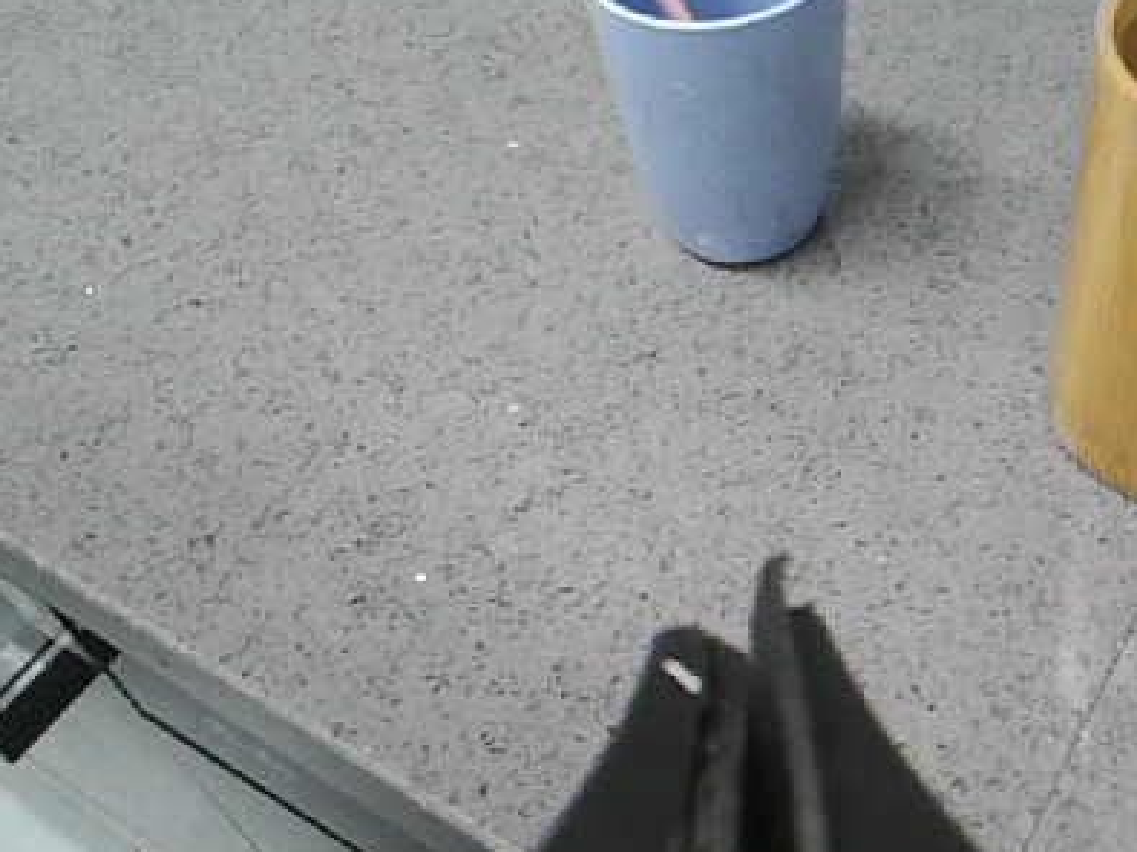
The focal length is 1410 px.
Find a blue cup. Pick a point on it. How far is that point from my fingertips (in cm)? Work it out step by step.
Where the fingertips would meet: at (752, 732), depth ≈ 11.7 cm
Blue cup: at (729, 96), depth ≈ 40.4 cm
Ahead = object depth - fingertip depth = 40.4 - 11.7 = 28.7 cm
Right of the fingertips ≈ 0.1 cm
Down from the fingertips ≈ -10.2 cm
Distance = sqrt(ahead^2 + right^2 + down^2) = sqrt(28.7^2 + 0.1^2 + (-10.2)^2) = 30.5 cm
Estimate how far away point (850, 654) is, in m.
0.373
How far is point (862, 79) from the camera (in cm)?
53.5
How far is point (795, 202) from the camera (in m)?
0.453
